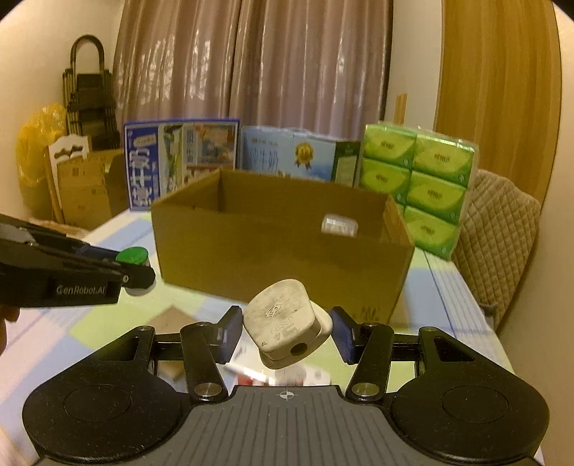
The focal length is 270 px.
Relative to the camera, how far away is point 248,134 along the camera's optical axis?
611mm

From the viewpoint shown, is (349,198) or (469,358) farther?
(349,198)

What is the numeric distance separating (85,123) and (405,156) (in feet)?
6.242

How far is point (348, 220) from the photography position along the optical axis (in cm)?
43.1

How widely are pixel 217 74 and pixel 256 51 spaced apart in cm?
28.1

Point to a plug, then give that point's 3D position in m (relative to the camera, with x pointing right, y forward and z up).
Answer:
(283, 323), at (-0.002, 0.125, -0.036)

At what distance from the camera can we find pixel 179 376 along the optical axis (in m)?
0.240

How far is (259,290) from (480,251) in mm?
680

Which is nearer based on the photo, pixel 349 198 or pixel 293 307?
pixel 293 307

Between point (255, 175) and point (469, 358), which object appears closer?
point (469, 358)

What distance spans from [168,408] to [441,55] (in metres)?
0.841

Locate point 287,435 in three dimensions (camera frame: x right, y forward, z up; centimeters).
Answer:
(0.0, 4.4, -3.7)

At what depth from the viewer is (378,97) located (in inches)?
48.51

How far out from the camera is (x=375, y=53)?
3.693 feet

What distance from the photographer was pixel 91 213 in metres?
1.035

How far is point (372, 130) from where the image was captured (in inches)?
21.64

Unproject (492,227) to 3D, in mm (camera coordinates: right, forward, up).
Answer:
(600, 614, 62)

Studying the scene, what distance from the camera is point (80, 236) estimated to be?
3.198ft
